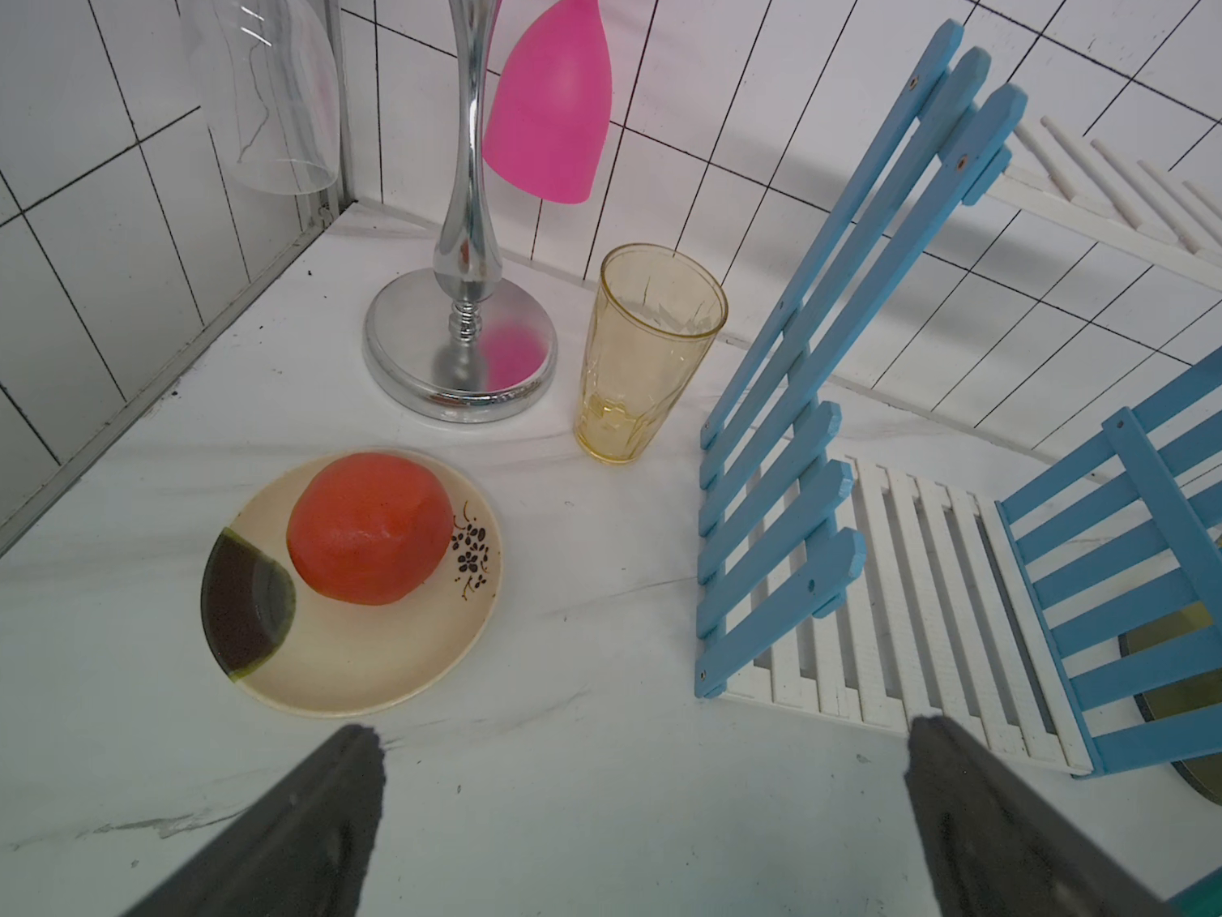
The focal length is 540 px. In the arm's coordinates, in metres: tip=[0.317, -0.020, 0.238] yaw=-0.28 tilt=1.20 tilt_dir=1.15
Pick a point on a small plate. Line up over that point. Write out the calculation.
Small plate: pixel (326, 658)
Spot straight below the gripper: (468, 858)
Error right in the picture ≈ -0.087 m
Error up in the picture ≈ 0.077 m
Picture right, in the arm's axes = (cos(yaw), sin(yaw)) = (cos(-0.28), sin(-0.28)) = (0.961, -0.276)
Picture up, in the arm's axes = (-sin(yaw), cos(yaw)) = (0.276, 0.961)
Move = error right * picture right + error up * picture up = -0.087 * (0.961, -0.276) + 0.077 * (0.276, 0.961) = (-0.062, 0.098) m
Goal = tip + move = (0.317, -0.020) + (-0.062, 0.098) = (0.255, 0.078) m
Length of the move = sqrt((-0.062)^2 + 0.098^2) = 0.116 m
Already lined up (within 0.02 m)? 0.116 >= 0.02, so no
